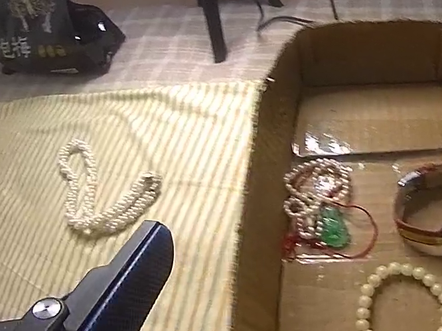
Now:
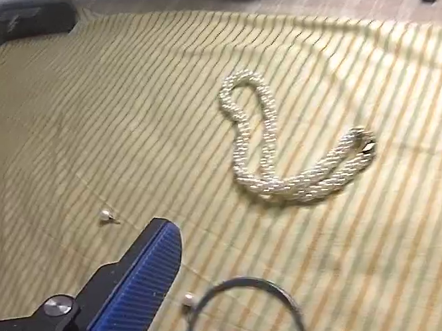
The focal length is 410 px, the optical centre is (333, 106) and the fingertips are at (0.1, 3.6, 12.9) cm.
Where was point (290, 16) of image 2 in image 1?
[109, 92]
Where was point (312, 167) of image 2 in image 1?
[115, 206]
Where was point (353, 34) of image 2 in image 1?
[151, 99]
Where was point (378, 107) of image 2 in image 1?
[164, 155]
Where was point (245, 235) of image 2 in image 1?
[75, 262]
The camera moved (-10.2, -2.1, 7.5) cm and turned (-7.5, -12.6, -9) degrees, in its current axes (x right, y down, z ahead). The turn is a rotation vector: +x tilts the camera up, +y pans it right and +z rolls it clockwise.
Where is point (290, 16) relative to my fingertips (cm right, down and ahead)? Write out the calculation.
Same point in image 1: (109, 92)
Lens distortion: too large to triangulate
Depth by eye ~ 34.3 cm
Right of the camera ~ -3.7 cm
Down from the camera ~ -7.7 cm
From the fingertips = (right, down, depth) - fingertips = (-3.7, -7.7, 34.3) - (0.1, 3.6, 12.9) = (-3.8, -11.3, 21.4) cm
Between the fingers? no
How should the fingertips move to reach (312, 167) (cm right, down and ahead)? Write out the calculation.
Same point in image 1: (115, 206)
Lens distortion: too large to triangulate
Depth by eye ~ 25.0 cm
Right of the camera = (x - centre x) * depth / focal length = (312 - 333) * 25.0 / 410 = -1.3 cm
Down from the camera = (y - centre y) * depth / focal length = (167 - 106) * 25.0 / 410 = 3.7 cm
From the fingertips = (right, down, depth) - fingertips = (-1.3, 3.7, 25.0) - (0.1, 3.6, 12.9) = (-1.4, 0.1, 12.1) cm
Between the fingers? no
